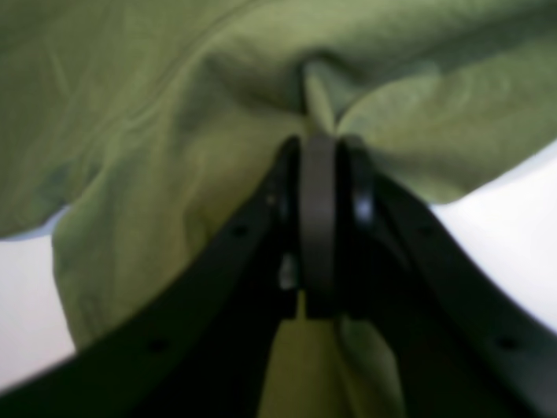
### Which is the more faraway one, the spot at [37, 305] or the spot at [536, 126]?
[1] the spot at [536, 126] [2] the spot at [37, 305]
2

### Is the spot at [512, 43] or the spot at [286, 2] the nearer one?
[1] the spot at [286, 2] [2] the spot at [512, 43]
2

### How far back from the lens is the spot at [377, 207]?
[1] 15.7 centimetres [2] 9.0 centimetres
2

